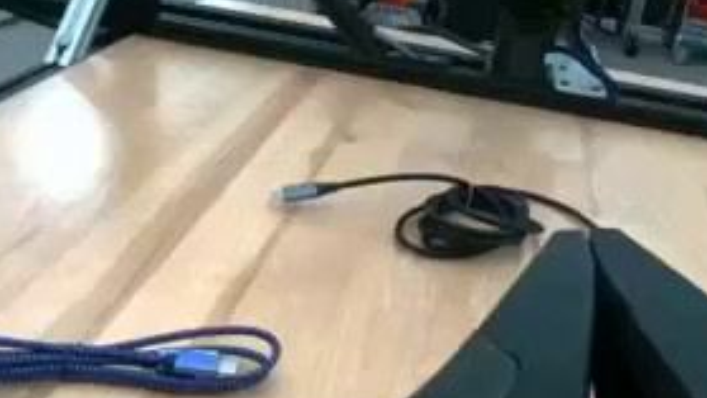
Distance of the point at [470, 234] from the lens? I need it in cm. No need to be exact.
Depth: 47 cm.

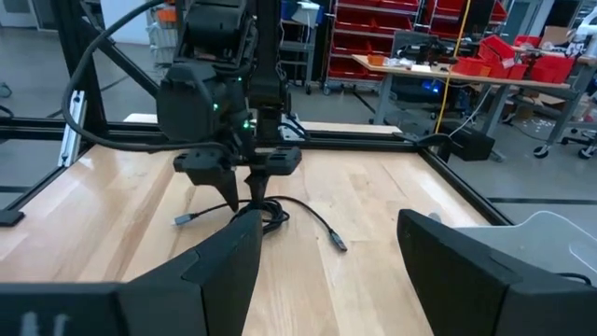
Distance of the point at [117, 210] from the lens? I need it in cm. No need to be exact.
Depth: 43 cm.

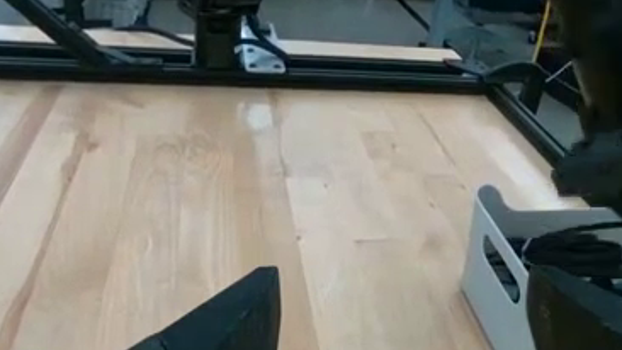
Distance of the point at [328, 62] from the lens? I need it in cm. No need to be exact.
Depth: 73 cm.

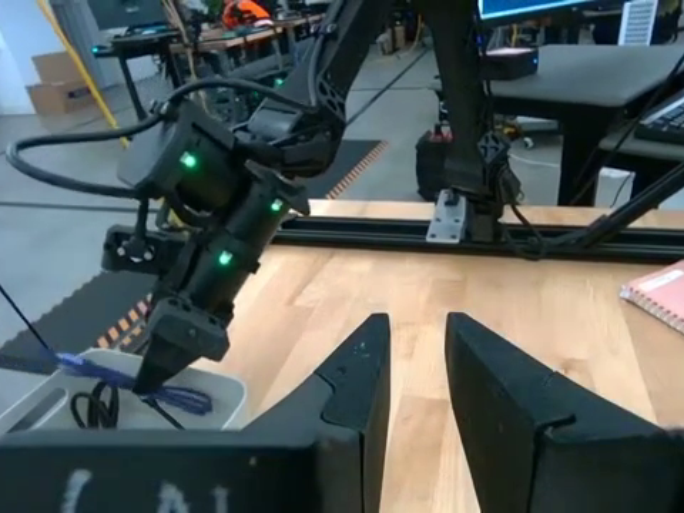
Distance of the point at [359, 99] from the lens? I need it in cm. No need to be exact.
Depth: 523 cm.

